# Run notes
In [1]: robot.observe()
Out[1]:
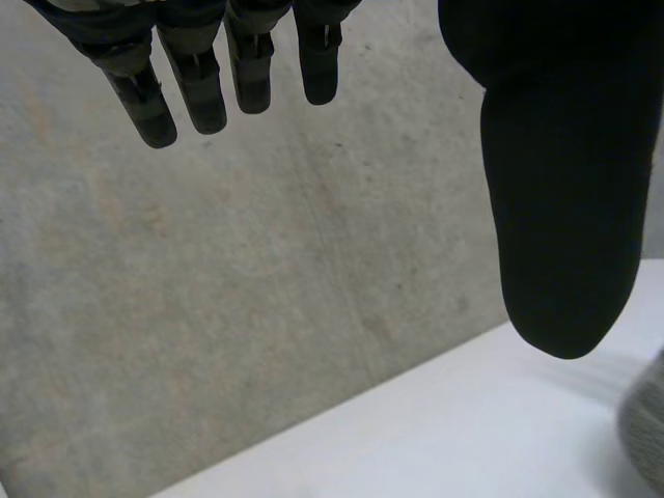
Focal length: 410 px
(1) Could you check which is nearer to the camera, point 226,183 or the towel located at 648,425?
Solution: It looks like the towel located at 648,425 is nearer.
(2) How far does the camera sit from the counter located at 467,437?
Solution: Its depth is about 0.542 m.
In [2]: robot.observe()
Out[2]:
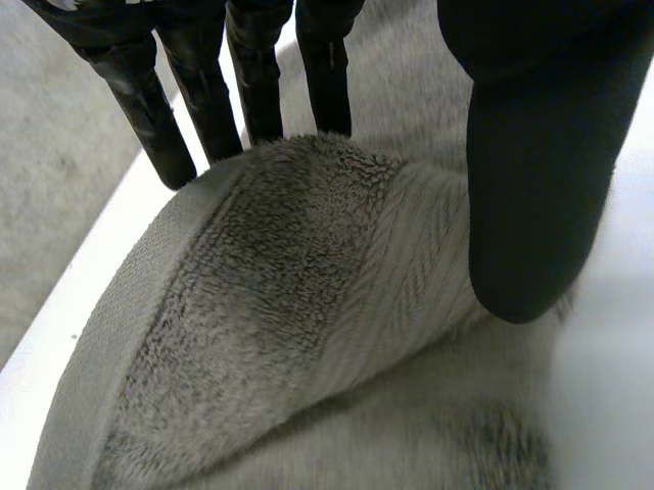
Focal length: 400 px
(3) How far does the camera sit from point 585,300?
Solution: Maybe 0.256 m.
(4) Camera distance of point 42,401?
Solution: 0.392 m from the camera.
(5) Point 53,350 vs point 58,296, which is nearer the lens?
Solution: Should be point 53,350.
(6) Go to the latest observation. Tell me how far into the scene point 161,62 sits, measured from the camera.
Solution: 0.710 m, roughly.
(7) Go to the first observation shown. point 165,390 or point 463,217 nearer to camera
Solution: Point 165,390, it seems.
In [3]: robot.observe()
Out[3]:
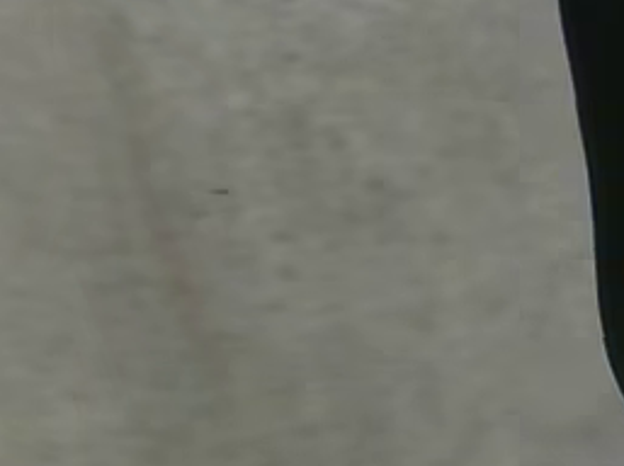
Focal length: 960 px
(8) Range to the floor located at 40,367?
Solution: The floor located at 40,367 sits about 0.651 m away.
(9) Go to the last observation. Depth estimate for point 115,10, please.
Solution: It's about 0.703 m away.
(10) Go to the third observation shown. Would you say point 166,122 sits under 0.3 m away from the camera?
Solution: No
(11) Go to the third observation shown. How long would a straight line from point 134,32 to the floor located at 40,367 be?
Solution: Looks like 0.257 m.
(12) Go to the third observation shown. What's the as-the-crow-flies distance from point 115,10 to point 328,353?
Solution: I get 0.305 m.
